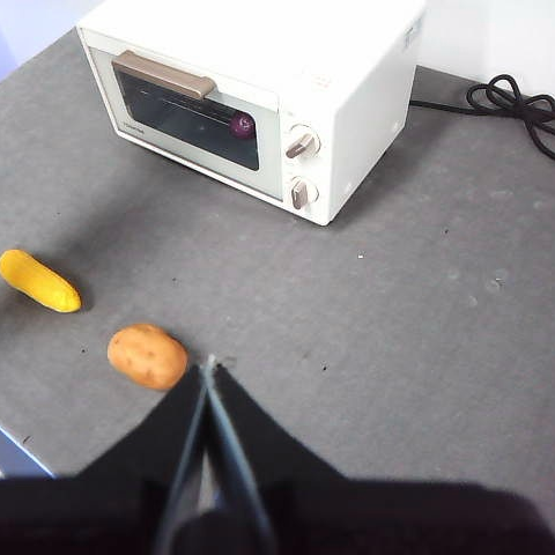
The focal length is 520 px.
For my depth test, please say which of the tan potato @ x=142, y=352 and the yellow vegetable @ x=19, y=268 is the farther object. the yellow vegetable
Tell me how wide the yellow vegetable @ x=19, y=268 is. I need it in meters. roughly 0.042 m
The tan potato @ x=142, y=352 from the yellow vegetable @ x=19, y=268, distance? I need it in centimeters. roughly 21.9 cm
